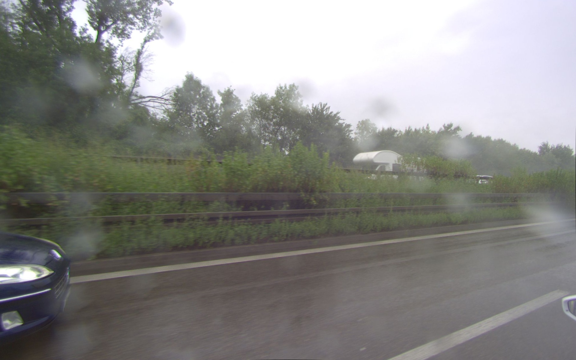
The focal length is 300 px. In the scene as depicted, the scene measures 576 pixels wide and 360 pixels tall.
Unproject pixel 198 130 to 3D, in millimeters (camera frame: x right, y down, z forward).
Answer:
(-9466, -5196, 30551)

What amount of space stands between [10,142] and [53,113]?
26.7 meters

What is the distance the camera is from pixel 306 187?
324 inches

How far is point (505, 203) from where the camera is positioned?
1336 centimetres

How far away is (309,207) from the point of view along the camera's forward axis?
8.03 metres

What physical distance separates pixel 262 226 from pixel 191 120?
27317 millimetres

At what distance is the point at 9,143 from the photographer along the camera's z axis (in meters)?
5.11

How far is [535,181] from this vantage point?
1613 centimetres

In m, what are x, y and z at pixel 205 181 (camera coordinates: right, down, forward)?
(-2.03, -0.01, 7.13)

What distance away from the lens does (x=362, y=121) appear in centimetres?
4207

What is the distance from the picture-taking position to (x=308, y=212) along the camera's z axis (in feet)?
26.0

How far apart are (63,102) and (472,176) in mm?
30330

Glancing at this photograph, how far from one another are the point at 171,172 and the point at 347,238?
4.89 metres

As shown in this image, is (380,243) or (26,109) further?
(26,109)

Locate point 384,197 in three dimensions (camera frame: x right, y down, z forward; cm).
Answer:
(306, 47, 960)

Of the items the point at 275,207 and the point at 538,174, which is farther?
the point at 538,174

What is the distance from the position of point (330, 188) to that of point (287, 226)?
1.79 metres

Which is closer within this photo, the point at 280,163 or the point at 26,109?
the point at 280,163

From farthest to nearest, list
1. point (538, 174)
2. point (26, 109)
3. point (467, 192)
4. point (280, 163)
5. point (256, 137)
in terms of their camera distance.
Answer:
point (256, 137)
point (26, 109)
point (538, 174)
point (467, 192)
point (280, 163)

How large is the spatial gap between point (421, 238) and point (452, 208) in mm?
3935

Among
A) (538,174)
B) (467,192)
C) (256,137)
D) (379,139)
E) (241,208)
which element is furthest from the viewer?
(379,139)

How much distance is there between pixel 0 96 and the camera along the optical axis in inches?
903

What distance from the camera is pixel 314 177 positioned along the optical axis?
8.01 m
